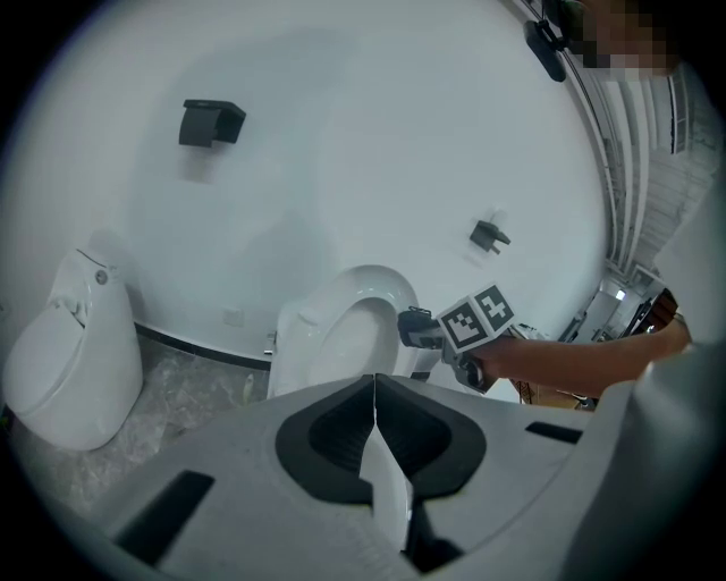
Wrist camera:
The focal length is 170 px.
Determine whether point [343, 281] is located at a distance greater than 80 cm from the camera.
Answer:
nope
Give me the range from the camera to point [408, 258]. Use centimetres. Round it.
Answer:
69 cm
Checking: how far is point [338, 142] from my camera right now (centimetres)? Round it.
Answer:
43 cm
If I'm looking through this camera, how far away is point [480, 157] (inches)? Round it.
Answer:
21 in
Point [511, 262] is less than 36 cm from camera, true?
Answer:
nope
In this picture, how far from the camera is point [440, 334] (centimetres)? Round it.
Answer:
26 cm
